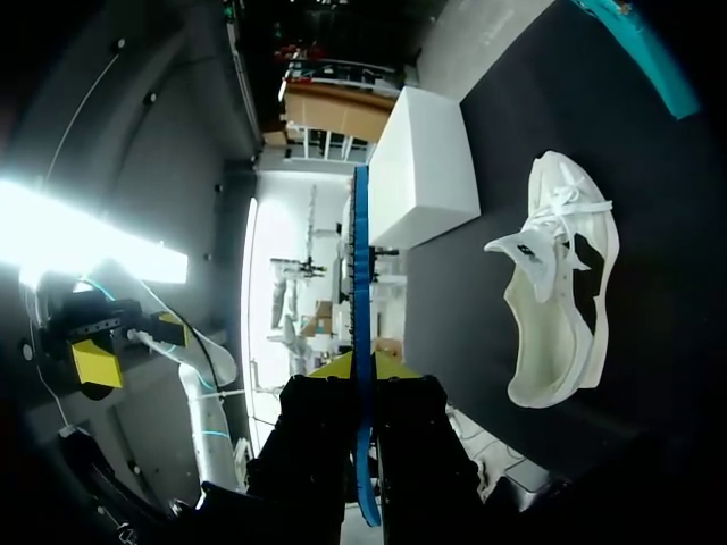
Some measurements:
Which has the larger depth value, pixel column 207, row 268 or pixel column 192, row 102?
Pixel column 207, row 268.
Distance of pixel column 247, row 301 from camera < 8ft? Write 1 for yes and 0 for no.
0
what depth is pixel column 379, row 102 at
Roughly 8.9ft.
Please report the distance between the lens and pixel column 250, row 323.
Roughly 14.5ft.
